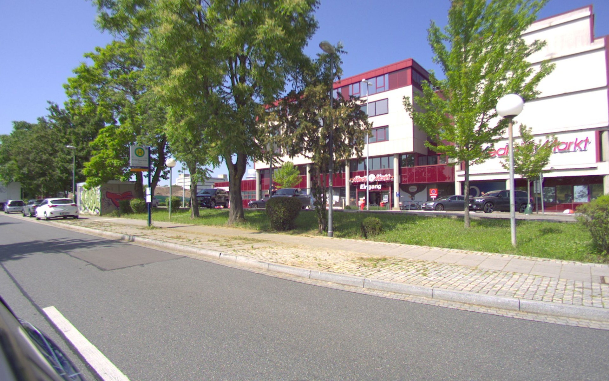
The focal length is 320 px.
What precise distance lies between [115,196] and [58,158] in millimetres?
12910

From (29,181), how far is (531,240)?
51.0 m

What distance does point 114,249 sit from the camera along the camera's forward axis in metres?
9.00

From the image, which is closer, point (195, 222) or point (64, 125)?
point (195, 222)

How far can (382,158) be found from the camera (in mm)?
43177

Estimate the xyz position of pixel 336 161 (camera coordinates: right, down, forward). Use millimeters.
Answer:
(1121, -811, 9590)

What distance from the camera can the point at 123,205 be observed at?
24.1m

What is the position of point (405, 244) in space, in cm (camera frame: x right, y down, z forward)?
(274, 140, 820)

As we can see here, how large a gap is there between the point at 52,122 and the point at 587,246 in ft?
147

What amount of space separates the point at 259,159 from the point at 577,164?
30065 millimetres

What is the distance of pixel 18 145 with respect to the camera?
35929mm

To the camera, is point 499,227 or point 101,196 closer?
point 499,227

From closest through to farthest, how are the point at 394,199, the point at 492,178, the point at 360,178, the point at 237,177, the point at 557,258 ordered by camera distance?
the point at 557,258 < the point at 237,177 < the point at 492,178 < the point at 394,199 < the point at 360,178

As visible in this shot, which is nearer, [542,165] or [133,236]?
[133,236]

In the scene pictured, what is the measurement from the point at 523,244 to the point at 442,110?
12.5ft

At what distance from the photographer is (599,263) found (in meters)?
5.80

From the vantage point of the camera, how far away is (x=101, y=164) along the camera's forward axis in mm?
22794

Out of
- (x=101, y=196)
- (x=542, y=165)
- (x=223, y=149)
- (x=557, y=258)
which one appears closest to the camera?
(x=557, y=258)

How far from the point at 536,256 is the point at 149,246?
9903 millimetres

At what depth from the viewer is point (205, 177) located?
51.5 feet

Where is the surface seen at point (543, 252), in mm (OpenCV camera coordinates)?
(5214, 1309, 6770)

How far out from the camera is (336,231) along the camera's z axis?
36.0 feet

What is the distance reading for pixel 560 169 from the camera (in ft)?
98.2
